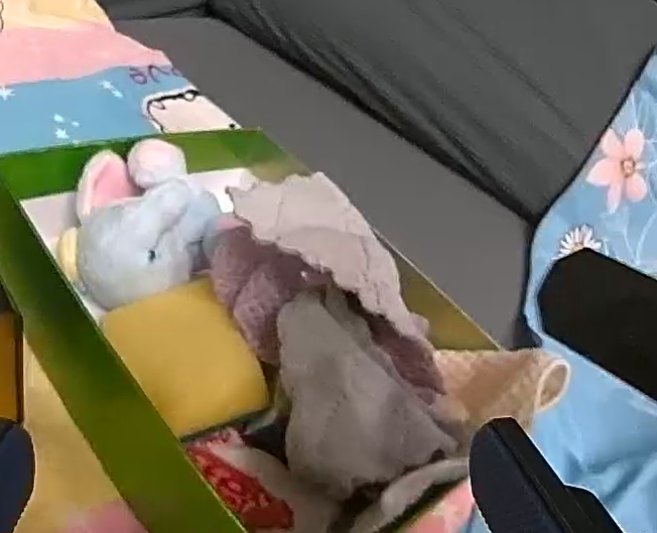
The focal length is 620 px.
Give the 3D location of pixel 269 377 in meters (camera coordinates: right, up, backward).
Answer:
(-0.024, -0.046, -0.255)

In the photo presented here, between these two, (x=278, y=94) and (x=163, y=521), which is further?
(x=278, y=94)

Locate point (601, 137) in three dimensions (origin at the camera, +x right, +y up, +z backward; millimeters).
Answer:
(307, 140, -636)

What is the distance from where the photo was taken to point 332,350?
0.784 ft

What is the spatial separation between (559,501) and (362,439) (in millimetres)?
145

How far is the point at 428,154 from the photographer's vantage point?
2.371 ft

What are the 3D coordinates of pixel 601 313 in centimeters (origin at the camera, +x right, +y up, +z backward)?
(4.7, -0.8, -10.0)

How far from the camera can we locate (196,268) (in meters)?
0.325

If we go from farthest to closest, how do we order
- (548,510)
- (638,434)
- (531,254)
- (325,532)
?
(531,254) → (638,434) → (325,532) → (548,510)

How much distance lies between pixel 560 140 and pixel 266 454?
0.534 m

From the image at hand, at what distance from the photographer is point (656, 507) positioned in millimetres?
421

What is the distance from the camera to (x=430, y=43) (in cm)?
68.8

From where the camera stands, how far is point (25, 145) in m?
0.416

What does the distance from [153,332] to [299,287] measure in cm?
7.0

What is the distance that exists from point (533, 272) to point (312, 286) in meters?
0.398

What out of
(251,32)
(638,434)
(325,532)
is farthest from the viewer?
(251,32)

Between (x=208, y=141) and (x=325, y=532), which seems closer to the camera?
(x=325, y=532)

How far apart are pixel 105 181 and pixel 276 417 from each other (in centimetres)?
17.3

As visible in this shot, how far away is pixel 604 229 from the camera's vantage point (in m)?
0.650

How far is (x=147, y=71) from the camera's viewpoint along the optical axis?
57.6 cm

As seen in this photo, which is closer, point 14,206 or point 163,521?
point 163,521

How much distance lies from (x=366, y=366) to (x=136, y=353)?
0.099m

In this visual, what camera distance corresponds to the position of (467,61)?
67.7cm
